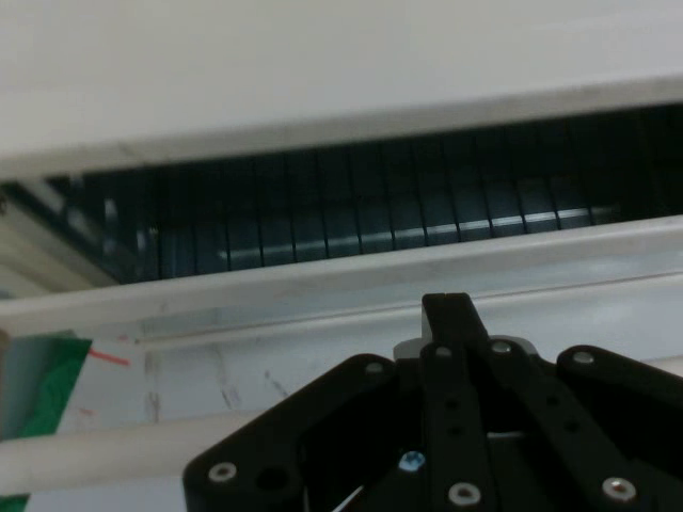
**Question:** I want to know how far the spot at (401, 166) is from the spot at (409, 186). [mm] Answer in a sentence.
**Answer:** The estimated distance from the spot at (409, 186) to the spot at (401, 166) is 18 mm.

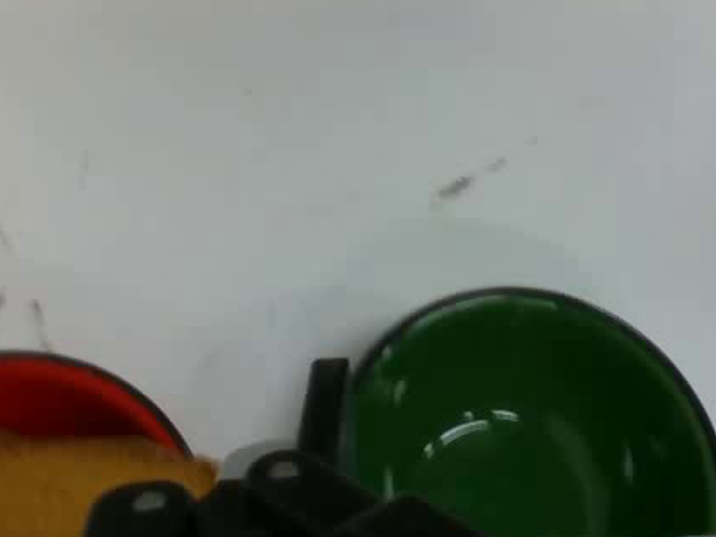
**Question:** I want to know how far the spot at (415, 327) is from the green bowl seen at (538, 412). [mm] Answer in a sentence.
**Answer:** The estimated distance from the green bowl seen at (538, 412) to the spot at (415, 327) is 74 mm.

